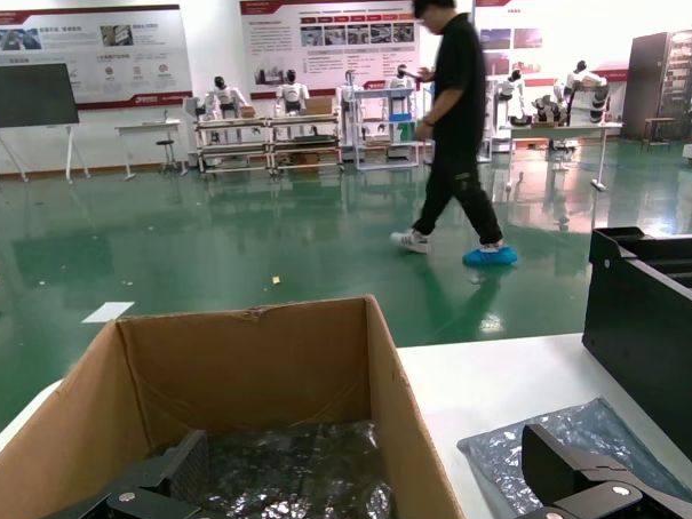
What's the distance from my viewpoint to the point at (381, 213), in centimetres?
432.2 centimetres

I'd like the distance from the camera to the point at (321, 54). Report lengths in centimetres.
667.7 centimetres

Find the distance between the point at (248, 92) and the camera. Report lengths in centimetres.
661.2 centimetres

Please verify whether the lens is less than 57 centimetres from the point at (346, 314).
yes

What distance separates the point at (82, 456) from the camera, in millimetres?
346 millimetres

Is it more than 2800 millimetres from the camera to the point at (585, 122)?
yes

